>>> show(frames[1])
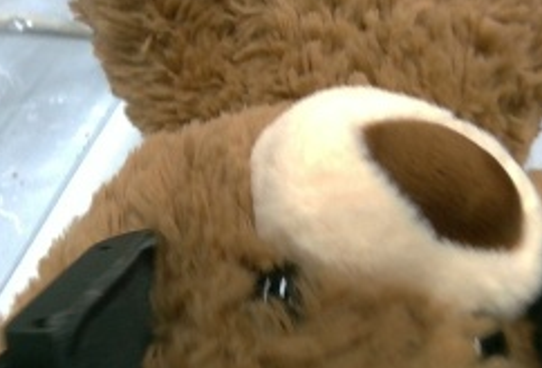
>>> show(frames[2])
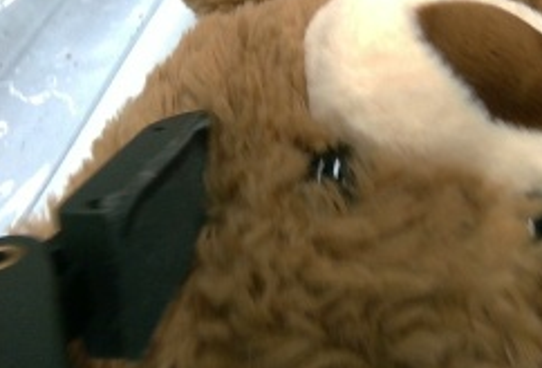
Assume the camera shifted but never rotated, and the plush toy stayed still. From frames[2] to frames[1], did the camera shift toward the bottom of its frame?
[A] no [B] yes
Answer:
A
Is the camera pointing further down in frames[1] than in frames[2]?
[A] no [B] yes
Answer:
A
